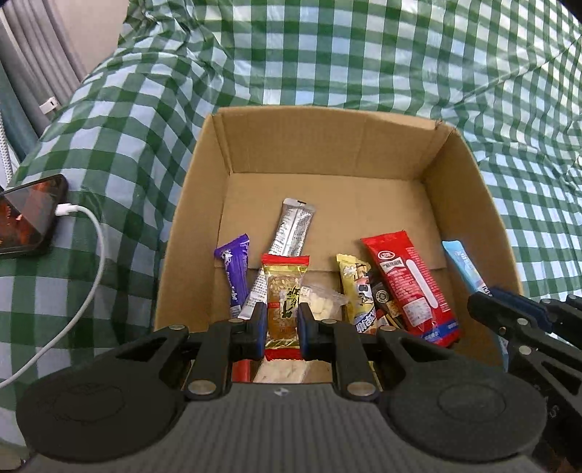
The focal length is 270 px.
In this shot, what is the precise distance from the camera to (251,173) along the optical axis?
33.6 centimetres

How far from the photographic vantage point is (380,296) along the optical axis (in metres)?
0.248

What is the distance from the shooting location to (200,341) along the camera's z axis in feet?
0.286

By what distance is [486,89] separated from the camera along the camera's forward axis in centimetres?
37.7

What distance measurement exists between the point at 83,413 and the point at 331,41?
21.58 inches

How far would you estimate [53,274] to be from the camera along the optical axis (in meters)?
0.161

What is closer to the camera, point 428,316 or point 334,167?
point 428,316

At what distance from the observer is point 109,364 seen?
60 millimetres

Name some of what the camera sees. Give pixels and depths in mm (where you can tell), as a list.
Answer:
- open cardboard box (327, 142): 289 mm
- phone (26, 214)
- yellow packet (358, 291): 240 mm
- purple bar (234, 274): 247 mm
- white charging cable (102, 253)
- gold-and-red snack bar (283, 294): 150 mm

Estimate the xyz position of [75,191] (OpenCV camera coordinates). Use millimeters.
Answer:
(-192, -48, 194)

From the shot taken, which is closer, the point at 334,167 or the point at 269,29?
the point at 334,167

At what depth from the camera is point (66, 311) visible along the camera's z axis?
16.0cm

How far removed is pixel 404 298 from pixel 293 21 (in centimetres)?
47.3

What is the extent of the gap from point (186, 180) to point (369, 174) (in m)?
0.229

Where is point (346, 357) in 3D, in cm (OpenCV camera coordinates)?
(1.9, 3.4, 7.4)

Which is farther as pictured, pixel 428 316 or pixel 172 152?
pixel 172 152

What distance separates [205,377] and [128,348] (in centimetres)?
3.1

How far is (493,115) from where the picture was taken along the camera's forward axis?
0.400 meters
